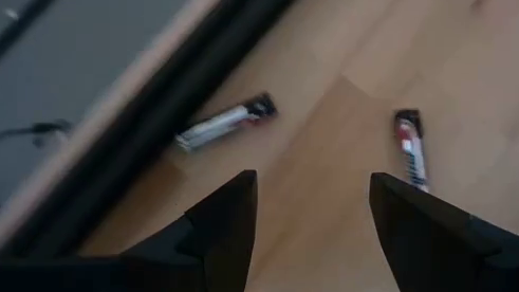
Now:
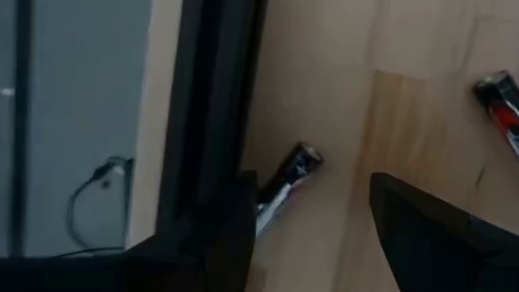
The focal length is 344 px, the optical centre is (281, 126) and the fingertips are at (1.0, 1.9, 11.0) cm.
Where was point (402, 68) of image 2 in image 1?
[358, 81]
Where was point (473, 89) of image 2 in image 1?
[395, 114]
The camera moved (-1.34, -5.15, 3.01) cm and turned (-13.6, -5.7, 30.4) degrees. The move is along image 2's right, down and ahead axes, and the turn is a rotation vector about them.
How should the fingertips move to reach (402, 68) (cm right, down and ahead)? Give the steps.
Same point in image 1: (358, 81)
Lens distortion: small
With the camera's turn undone = (358, 81) rotated by (13.6, 5.7, -30.4) degrees = (341, -52)
Parallax in y = -52 - 68 = -120 px
Pixels from centre = -52 - 126 = -178 px
Depth = (focal length × move down - pixels from centre × move ahead) / parallax = (344 × (-5.15) - (-178) × 3.01) / (-120) = (-1771.6 - (-535.78)) / (-120) = -1235.82 / (-120) = 10.3 cm
Right of the camera = (x - centre x) × depth / focal length = (402 - 281) × 10.3 / 344 = 3.6 cm
Down from the camera = (y - centre y) × depth / focal length = (68 - 126) × 10.3 / 344 = -1.7 cm
Offset = (right, down, depth) - fingertips = (3.6, -1.7, 10.3) - (1.0, 1.9, 11.0) = (2.6, -3.6, -0.7) cm
Between the fingers? no
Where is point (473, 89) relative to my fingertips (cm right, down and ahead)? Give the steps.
Same point in image 1: (395, 114)
Lens distortion: small
With the camera's turn undone = (395, 114) rotated by (13.6, 5.7, -30.4) degrees = (394, -41)
Parallax in y = -41 - 89 = -130 px
Pixels from centre = -41 - 126 = -167 px
Depth = (focal length × move down - pixels from centre × move ahead) / parallax = (344 × (-5.15) - (-167) × 3.01) / (-130) = (-1771.6 - (-502.67)) / (-130) = -1268.93 / (-130) = 9.8 cm
Right of the camera = (x - centre x) × depth / focal length = (473 - 281) × 9.8 / 344 = 5.5 cm
Down from the camera = (y - centre y) × depth / focal length = (89 - 126) × 9.8 / 344 = -1.1 cm
Offset = (right, down, depth) - fingertips = (5.5, -1.1, 9.8) - (1.0, 1.9, 11.0) = (4.5, -3.0, -1.2) cm
Between the fingers? no
